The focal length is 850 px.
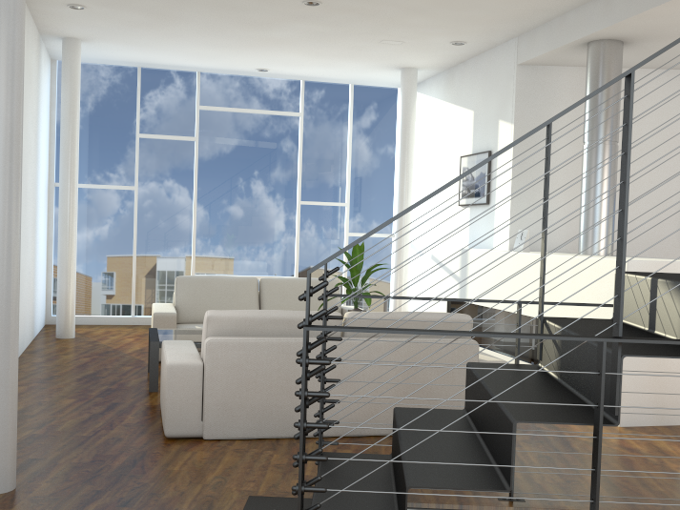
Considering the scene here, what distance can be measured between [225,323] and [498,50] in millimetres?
3738

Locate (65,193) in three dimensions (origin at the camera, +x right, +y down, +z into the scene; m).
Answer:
(-2.20, -0.49, 6.77)

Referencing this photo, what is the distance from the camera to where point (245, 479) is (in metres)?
3.14

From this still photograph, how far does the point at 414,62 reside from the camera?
723 cm

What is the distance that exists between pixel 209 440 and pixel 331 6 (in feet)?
10.2

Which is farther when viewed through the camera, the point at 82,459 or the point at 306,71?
the point at 306,71

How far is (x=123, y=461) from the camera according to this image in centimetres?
331

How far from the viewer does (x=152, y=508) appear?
109 inches

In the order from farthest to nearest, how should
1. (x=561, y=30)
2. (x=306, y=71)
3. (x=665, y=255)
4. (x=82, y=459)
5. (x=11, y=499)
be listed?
(x=306, y=71), (x=665, y=255), (x=561, y=30), (x=82, y=459), (x=11, y=499)

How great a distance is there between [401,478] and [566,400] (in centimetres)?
49

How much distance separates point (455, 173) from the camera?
7.25 meters

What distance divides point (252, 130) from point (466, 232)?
247 cm

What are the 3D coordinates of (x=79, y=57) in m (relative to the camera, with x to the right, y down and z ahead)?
(-2.09, -1.58, 6.80)

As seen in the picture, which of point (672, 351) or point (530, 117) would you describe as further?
point (530, 117)

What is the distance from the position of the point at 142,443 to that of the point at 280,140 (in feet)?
16.6

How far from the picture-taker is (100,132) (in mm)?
7842

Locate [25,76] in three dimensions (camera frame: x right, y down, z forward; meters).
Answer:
(-2.15, -1.22, 5.79)

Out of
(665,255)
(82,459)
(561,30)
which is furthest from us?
(665,255)

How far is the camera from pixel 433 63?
724cm

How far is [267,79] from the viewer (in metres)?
8.21

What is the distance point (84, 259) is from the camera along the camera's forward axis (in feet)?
25.7

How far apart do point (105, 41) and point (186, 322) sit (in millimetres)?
2418
